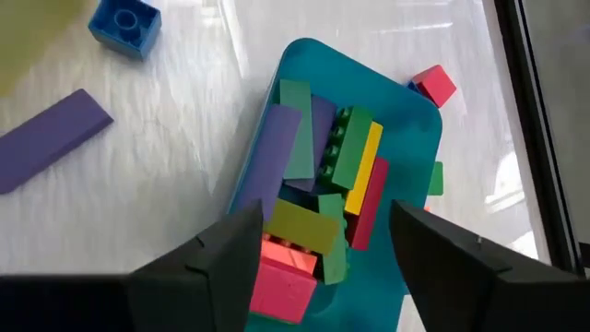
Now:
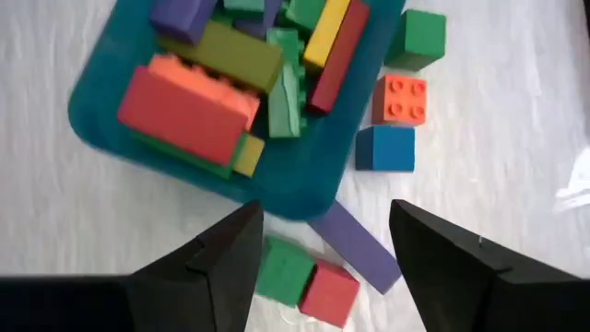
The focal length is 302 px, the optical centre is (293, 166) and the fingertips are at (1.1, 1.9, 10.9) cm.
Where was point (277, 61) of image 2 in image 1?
[333, 232]
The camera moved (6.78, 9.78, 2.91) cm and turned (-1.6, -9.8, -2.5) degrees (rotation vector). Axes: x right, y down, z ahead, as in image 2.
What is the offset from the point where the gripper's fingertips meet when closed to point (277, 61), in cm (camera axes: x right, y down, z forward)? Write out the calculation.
In image 1: (333, 232)
Lens distortion: small
Corrected for the turn = (333, 232) rotated by (1.6, 9.8, 2.5) degrees = (384, 228)
Shift in y = 228 - 61 = 167 px
Pixels from centre = 228 - 166 = 62 px
Depth = (focal length * move down - pixels from centre * move ahead) / shift = (302 * 9.78 - 62 * 2.91) / 167 = (2953.56 - 180.42) / 167 = 2773.14 / 167 = 16.6 cm
Right of the camera = (x - centre x) * depth / focal length = (277 - 293) * 16.6 / 302 = -0.9 cm
Down from the camera = (y - centre y) * depth / focal length = (61 - 166) * 16.6 / 302 = -5.8 cm
From the fingertips = (right, down, depth) - fingertips = (-0.9, -5.8, 16.6) - (1.1, 1.9, 10.9) = (-2.0, -7.7, 5.7) cm
Between the fingers? no
